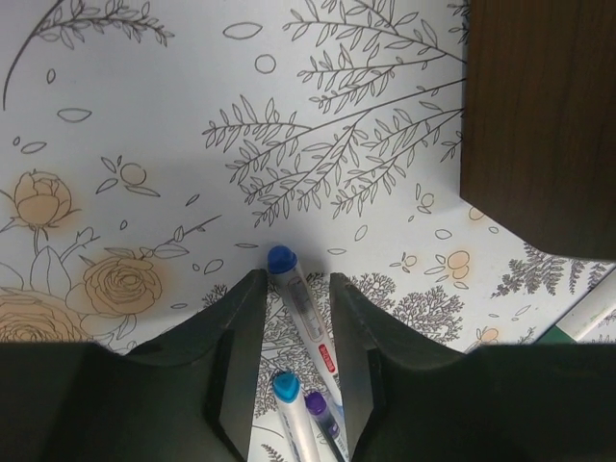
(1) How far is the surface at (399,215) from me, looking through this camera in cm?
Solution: 15cm
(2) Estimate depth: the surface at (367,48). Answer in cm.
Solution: 12cm
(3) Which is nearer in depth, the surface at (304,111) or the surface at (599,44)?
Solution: the surface at (599,44)
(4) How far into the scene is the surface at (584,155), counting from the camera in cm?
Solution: 9cm
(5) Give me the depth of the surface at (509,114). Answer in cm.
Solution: 11cm
